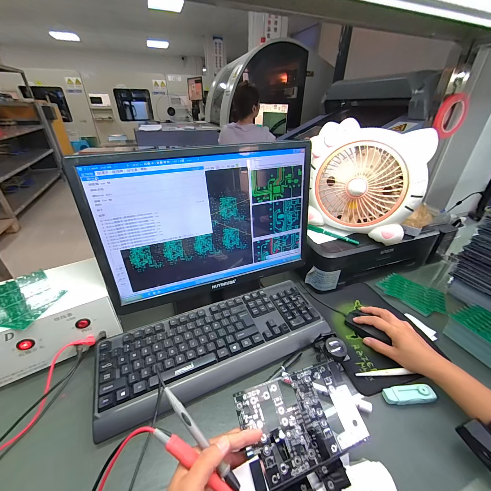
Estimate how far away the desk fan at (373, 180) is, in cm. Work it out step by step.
Endpoints: (310, 180), (428, 180)
Actual span ≈ 29.0 cm
Span in the image = 428 − 310 = 118 px
Focal length ≈ 230 px
Distance = focal length × actual span ÷ span in the image = 230 × 29.0 ÷ 118 = 56.5 cm
